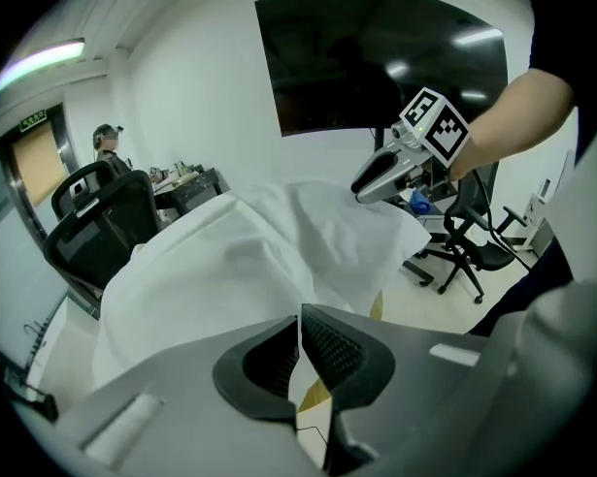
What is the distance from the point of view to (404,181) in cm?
17.5

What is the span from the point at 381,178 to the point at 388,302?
3.386ft

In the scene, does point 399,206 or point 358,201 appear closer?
point 358,201

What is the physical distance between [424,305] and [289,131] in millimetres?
1371

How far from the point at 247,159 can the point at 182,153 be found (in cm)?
79.5

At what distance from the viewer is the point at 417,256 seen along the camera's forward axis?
1.087 meters

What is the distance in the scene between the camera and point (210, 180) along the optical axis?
3.872 ft

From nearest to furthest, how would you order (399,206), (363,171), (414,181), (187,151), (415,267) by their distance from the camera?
(414,181), (363,171), (399,206), (415,267), (187,151)

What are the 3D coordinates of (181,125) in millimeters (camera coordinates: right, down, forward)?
(-1105, -1064, 933)

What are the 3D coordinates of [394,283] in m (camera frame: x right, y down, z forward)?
(0.735, 0.348, 0.982)

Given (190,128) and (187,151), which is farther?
(187,151)

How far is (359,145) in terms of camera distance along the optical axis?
2.844 ft

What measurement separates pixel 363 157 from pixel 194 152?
150.4 cm

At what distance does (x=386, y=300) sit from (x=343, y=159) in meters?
1.064

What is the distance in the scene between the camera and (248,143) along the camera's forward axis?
3.307ft

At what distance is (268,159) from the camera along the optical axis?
107.2 cm

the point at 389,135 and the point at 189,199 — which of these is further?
the point at 189,199

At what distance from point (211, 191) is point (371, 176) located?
1.558 metres

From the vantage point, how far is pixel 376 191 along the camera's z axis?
0.200 m

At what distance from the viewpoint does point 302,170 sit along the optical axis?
108.3 cm

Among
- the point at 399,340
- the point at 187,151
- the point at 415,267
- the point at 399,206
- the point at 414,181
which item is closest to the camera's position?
the point at 399,340

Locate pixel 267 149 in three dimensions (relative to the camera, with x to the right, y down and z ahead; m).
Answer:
(-0.241, -0.692, 1.020)

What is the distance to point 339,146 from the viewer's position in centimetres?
90.6
